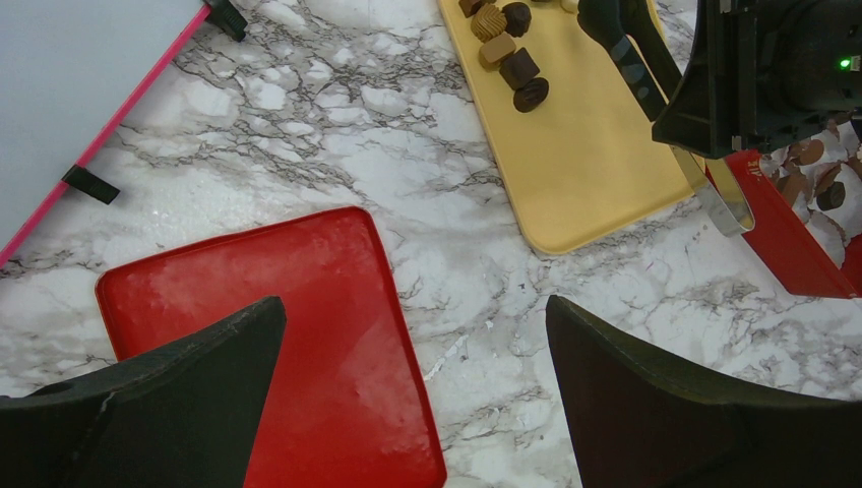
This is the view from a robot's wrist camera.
<question>If the gripper moved right, as seen from its wrist camera, would that carry it toward the marble seen at (303, 121)?</question>
<answer>no</answer>
<question>Should someone push the marble seen at (303, 121) leftward, as the camera sees it, to bring it within the gripper's reach?</question>
<answer>no</answer>
